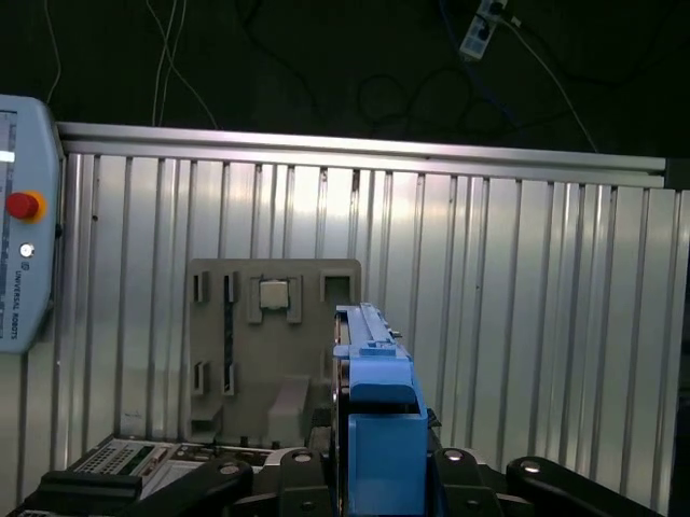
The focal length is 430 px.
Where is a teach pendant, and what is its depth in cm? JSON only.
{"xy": [22, 270], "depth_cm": 48.6}
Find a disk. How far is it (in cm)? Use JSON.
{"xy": [372, 357], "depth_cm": 13.1}
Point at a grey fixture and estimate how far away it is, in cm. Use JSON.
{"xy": [271, 357], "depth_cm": 51.9}
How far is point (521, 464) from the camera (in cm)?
11.1
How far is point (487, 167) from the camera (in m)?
0.523
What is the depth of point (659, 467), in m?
0.534
